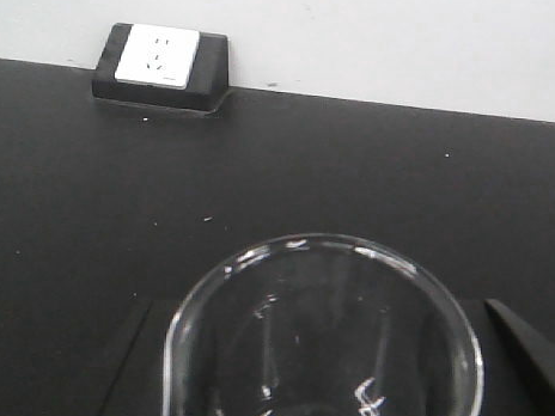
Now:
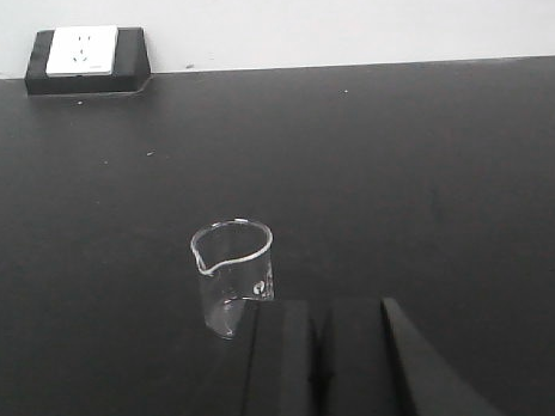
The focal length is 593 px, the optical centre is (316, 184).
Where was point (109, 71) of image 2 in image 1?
[183, 85]
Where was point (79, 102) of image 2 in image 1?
[145, 118]
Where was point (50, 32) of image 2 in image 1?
[127, 27]
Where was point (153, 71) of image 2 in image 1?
[232, 84]
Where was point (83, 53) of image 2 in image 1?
[158, 59]
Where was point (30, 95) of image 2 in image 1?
[95, 97]
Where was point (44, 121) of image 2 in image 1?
[103, 141]
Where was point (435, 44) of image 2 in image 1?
out of view
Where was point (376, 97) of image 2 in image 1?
[483, 170]
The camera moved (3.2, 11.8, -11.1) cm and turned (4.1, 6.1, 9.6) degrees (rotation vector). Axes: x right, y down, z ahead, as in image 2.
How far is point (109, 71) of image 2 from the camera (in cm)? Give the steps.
Match in image 1: (183, 85)
Lens distortion: small
Without the rotation = (183, 85) rotated by (-4.1, -6.1, -9.6) degrees = (105, 155)
Disparity in y = 155 - 71 = 84 px
Pixels from centre = 155 - 184 = -29 px
Depth = (focal length * move down - pixels from centre * move ahead) / disparity = (593 * 11.8 - (-29) * (-11.1)) / 84 = (6997.4 - 321.9) / 84 = 6675.5 / 84 = 79.5 cm
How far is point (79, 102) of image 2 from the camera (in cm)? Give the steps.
Match in image 1: (145, 118)
Lens distortion: small
Without the rotation = (145, 118) rotated by (-4.1, -6.1, -9.6) degrees = (70, 195)
Disparity in y = 195 - 102 = 93 px
Pixels from centre = 195 - 184 = 11 px
Depth = (focal length * move down - pixels from centre * move ahead) / disparity = (593 * 11.8 - 11 * (-11.1)) / 93 = (6997.4 - (-122.1)) / 93 = 7119.5 / 93 = 76.6 cm
